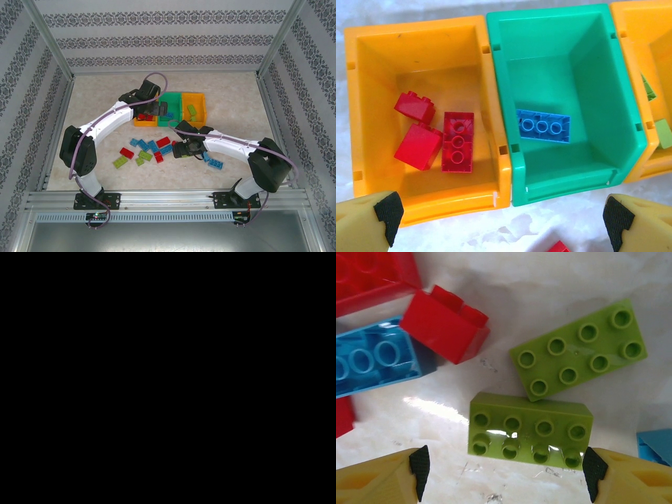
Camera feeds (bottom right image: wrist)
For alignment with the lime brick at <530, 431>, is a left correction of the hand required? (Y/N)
N.
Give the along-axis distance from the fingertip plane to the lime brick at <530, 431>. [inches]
Along where the gripper points, the separation between its tips and the lime brick at <530, 431> is 0.7 in.
